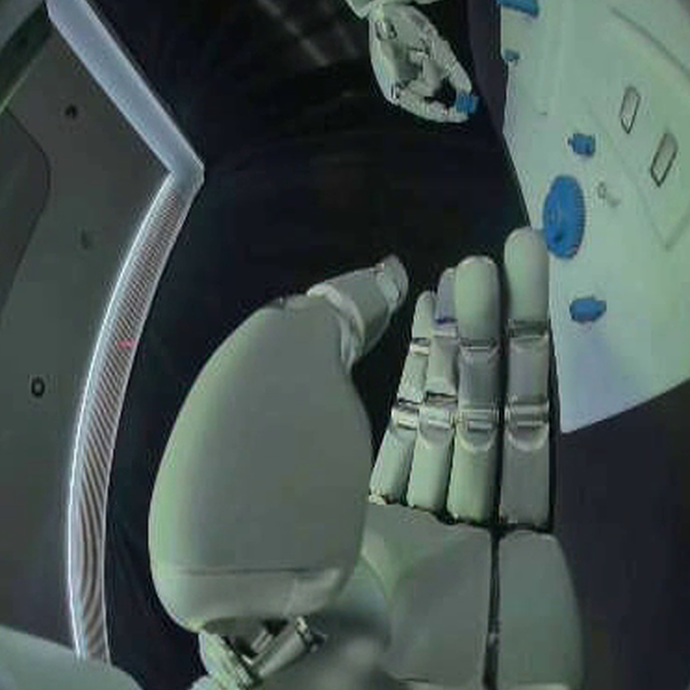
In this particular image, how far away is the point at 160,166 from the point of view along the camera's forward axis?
98.4 cm

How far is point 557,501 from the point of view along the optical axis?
177mm

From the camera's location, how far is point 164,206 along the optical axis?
104.5 cm

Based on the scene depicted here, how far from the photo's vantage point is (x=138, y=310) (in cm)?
93.0

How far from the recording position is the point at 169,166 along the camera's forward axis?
1036 mm

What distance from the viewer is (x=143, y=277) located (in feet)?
3.15
